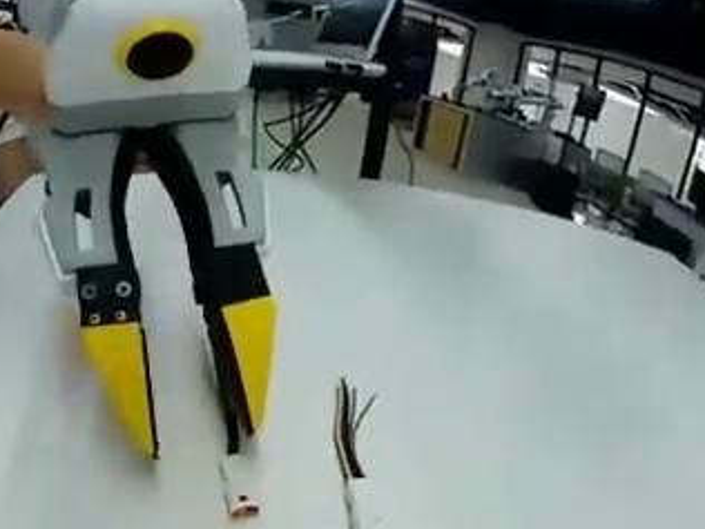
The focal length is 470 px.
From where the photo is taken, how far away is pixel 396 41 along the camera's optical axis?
0.54 m

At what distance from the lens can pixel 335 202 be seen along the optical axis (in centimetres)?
50.3

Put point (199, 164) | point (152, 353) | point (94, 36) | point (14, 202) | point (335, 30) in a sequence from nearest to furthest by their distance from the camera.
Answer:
point (94, 36) → point (199, 164) → point (152, 353) → point (14, 202) → point (335, 30)

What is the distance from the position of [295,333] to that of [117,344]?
0.13 metres

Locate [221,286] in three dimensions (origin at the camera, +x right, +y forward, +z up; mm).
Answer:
(-47, 166, -8)

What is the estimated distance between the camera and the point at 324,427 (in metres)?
0.20

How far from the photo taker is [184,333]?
0.783 feet

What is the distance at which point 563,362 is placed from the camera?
31.6cm

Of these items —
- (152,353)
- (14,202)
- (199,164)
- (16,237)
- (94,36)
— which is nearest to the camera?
(94,36)

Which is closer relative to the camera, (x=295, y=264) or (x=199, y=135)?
(x=199, y=135)

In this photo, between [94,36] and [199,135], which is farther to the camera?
[199,135]

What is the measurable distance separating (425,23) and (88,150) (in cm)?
602.3

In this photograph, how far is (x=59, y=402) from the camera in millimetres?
171

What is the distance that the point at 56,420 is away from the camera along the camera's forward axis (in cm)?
16.2

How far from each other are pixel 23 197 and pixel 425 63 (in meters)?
5.68

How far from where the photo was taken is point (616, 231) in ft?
13.28

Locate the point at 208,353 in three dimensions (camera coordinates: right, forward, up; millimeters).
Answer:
(-73, 228, -45)

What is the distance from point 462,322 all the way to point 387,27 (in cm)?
38.3

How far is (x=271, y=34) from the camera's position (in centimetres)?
525.6

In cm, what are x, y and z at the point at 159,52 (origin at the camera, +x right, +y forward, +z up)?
(-5.9, 14.1, 7.6)

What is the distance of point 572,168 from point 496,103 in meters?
0.98

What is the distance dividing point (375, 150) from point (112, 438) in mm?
666

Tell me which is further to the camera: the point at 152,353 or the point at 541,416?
the point at 541,416
